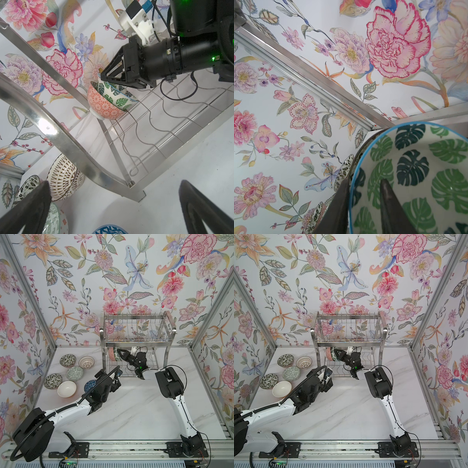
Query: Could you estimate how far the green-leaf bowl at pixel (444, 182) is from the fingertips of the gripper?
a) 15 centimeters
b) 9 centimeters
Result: b) 9 centimeters
